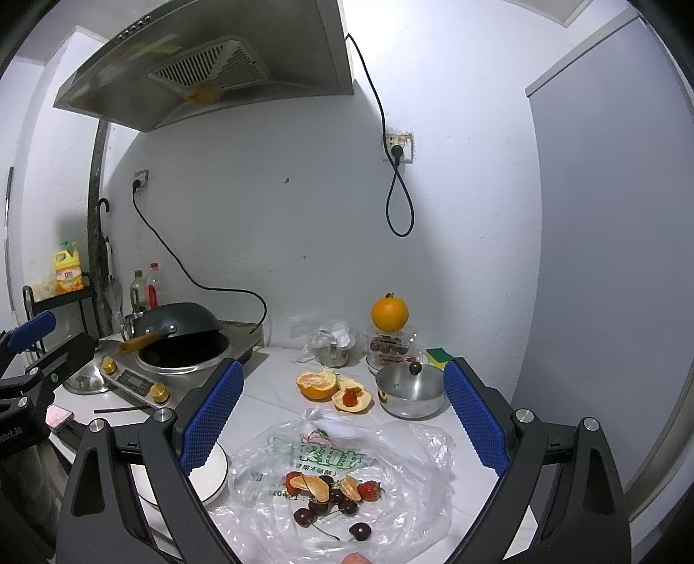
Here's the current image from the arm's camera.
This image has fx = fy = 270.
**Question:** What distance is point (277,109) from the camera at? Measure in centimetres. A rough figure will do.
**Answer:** Roughly 73 centimetres.

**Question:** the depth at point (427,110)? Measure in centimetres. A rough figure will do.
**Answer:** About 68 centimetres.

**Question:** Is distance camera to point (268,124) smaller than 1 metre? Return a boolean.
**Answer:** true

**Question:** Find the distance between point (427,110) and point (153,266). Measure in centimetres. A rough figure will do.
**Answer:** About 106 centimetres, straight-line.

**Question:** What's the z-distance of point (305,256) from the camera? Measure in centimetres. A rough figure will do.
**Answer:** It's roughly 80 centimetres from the lens.

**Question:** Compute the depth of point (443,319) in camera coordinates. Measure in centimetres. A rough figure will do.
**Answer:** Somewhere near 79 centimetres.

